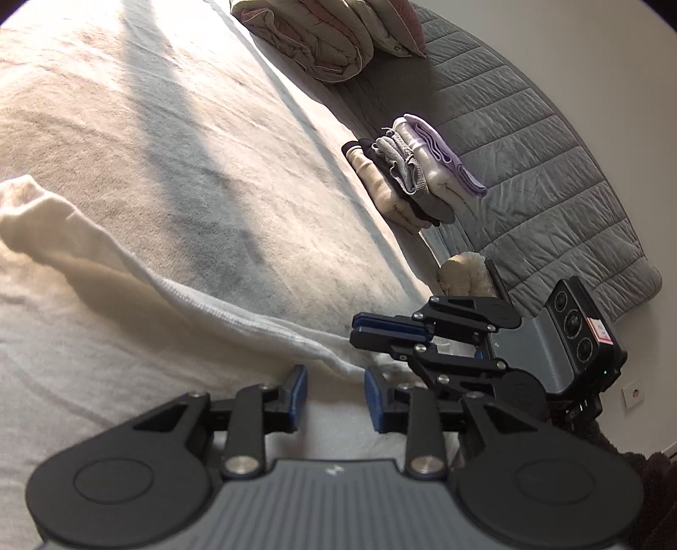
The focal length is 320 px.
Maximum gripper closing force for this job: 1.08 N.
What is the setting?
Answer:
A bed in a sunlit room
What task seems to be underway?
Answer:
Folding or spreading a white cloth
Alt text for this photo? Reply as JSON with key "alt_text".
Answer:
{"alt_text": "Two black robotic grippers over a white cloth on a bed, with a stack of folded fabrics behind."}
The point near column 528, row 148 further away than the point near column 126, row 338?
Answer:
yes
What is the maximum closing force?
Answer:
The maximum gripper closing force is 1.08 N.
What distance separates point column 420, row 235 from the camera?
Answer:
About 75.5 cm from the camera.
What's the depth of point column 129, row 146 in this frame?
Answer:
Close to 13.4 cm.
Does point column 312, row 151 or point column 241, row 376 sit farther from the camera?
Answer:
Point column 312, row 151, I'd say.
